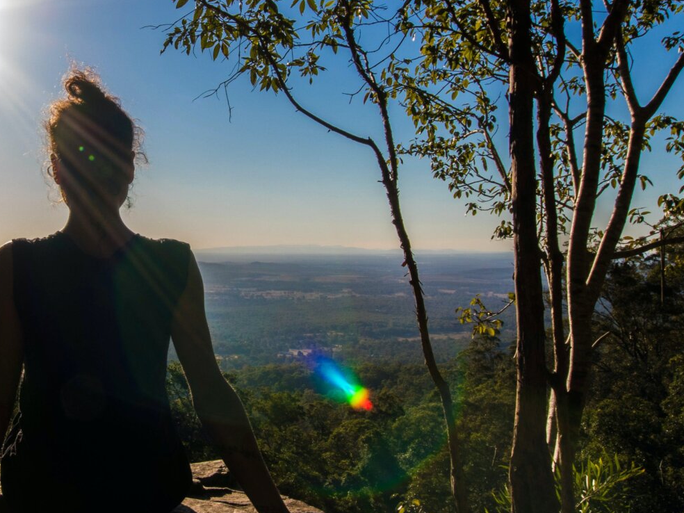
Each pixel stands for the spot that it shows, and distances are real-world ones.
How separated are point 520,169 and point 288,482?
87.2 feet

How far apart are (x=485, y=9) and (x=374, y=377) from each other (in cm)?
5232

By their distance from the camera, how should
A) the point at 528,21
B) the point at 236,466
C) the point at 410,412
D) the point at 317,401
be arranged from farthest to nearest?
the point at 317,401
the point at 410,412
the point at 528,21
the point at 236,466

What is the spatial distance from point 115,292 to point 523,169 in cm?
222

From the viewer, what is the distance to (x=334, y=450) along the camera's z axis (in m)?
36.4

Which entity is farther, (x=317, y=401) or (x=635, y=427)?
(x=317, y=401)

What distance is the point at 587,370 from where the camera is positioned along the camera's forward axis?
5250 mm

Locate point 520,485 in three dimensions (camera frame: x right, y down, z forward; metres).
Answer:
(0.74, 1.09, 3.70)

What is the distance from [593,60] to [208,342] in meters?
3.30

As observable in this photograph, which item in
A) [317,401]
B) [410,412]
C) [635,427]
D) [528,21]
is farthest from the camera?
[317,401]

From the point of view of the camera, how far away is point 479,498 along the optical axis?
94.8ft

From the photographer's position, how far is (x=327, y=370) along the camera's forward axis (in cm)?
6586

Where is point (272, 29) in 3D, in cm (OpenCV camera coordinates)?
(-60, -185, 515)

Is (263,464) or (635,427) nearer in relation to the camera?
(263,464)

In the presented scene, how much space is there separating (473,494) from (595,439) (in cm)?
567

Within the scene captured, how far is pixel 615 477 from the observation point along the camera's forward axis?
1010 cm

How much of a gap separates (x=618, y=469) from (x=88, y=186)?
37.3ft

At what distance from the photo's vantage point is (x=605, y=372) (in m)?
37.2

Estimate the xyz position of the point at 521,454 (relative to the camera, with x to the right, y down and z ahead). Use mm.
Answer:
(753, 943, 3703)

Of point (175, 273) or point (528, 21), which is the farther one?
point (528, 21)

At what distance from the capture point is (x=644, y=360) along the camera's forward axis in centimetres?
3642

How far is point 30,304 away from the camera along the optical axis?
2014 millimetres

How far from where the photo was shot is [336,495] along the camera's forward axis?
102ft
